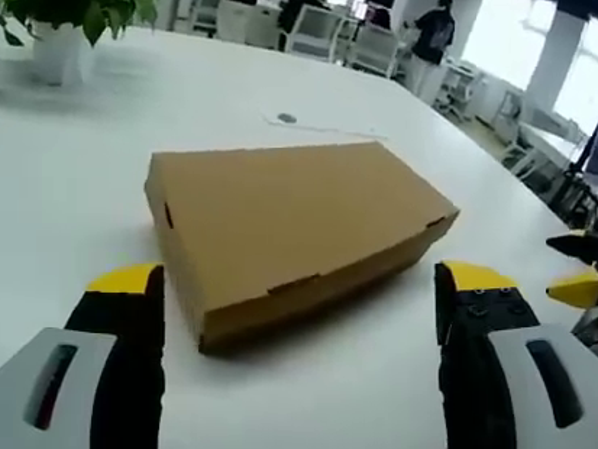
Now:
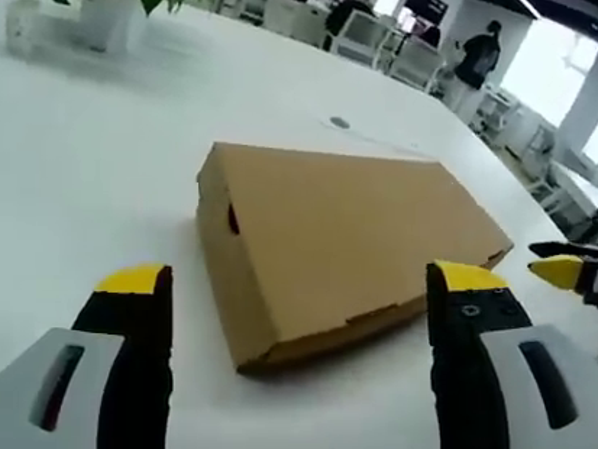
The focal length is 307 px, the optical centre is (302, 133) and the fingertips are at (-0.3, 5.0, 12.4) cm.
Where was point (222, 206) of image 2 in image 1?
[162, 208]
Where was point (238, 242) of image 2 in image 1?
[175, 236]
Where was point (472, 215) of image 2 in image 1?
[412, 186]
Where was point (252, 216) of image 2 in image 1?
[189, 213]
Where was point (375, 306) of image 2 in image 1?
[298, 277]
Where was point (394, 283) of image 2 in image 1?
[327, 254]
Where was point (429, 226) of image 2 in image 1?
[367, 202]
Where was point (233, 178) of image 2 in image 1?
[170, 183]
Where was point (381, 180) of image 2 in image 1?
[314, 166]
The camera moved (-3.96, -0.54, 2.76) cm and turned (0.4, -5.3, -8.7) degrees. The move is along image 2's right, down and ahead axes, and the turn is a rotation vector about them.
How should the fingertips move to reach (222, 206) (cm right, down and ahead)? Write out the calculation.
In image 1: (162, 208)
Lens distortion: too large to triangulate
Depth ≈ 19.6 cm
Right of the camera ≈ -5.4 cm
Down from the camera ≈ 4.9 cm
From the fingertips = (right, down, depth) − fingertips = (-5.4, 4.9, 19.6) − (-0.3, 5.0, 12.4) = (-5.1, -0.1, 7.2) cm
If I closed now, would that point be between the fingertips? no
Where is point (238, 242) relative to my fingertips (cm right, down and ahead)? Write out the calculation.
In image 1: (175, 236)
Lens distortion: too large to triangulate
Depth ≈ 16.8 cm
Right of the camera ≈ -3.8 cm
Down from the camera ≈ 6.3 cm
From the fingertips = (right, down, depth) − fingertips = (-3.8, 6.3, 16.8) − (-0.3, 5.0, 12.4) = (-3.5, 1.3, 4.4) cm
If I closed now, would that point be between the fingertips? no
